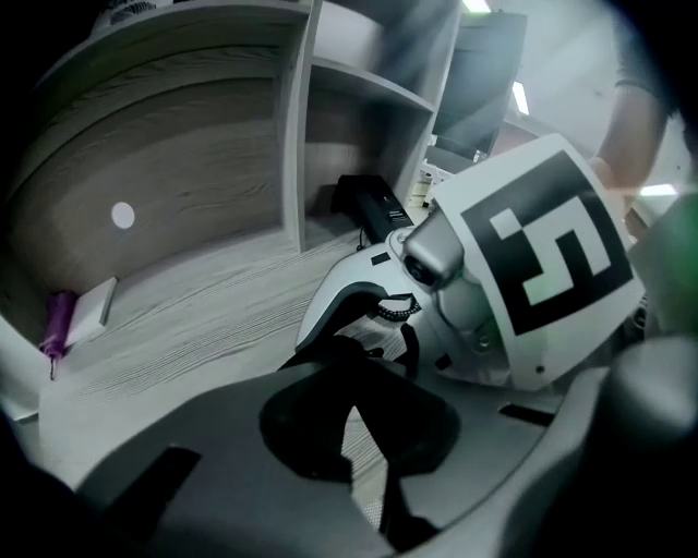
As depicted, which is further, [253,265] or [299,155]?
[253,265]

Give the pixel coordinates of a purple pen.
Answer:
(57,324)

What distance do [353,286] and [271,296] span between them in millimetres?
147

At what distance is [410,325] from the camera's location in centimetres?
10.9

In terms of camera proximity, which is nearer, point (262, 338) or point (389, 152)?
point (262, 338)

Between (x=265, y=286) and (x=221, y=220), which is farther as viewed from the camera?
(x=221, y=220)

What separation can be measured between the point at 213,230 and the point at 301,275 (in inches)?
8.66

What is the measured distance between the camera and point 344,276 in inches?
5.08

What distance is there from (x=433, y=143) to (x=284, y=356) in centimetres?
272.7

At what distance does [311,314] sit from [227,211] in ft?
0.960

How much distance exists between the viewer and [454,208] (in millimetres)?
71

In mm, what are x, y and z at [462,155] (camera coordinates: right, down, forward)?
(1350, -1500, 1503)

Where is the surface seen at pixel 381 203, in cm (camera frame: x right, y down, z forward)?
(6.2, -16.2, 33.5)

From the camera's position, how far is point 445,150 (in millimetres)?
1642

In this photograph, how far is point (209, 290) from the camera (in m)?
0.200

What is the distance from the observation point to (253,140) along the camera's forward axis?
0.679ft

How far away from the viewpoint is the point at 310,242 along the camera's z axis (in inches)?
12.28

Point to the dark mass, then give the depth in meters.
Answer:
(343, 371), 0.079 meters

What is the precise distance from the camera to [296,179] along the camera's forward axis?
19.4 cm
